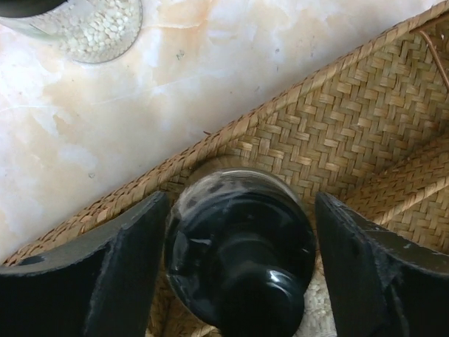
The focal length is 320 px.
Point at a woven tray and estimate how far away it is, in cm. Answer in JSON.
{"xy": [404, 130], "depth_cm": 23.3}
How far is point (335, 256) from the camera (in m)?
0.119
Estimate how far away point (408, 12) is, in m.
0.226
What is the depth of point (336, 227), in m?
0.117
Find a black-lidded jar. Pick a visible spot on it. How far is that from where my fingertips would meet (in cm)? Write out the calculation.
Where the fingertips would meet: at (240, 201), depth ≈ 14.9 cm
Black-lidded jar: at (241, 247), depth ≈ 9.7 cm
Forward = object depth − fingertip depth = 9.7 − 14.9 = -5.2 cm
Right of the fingertips ≈ 0.0 cm
Down from the fingertips ≈ 0.8 cm
Distance = √(forward² + right² + down²) = √((-5.2)² + 0.0² + 0.8²) = 5.3 cm
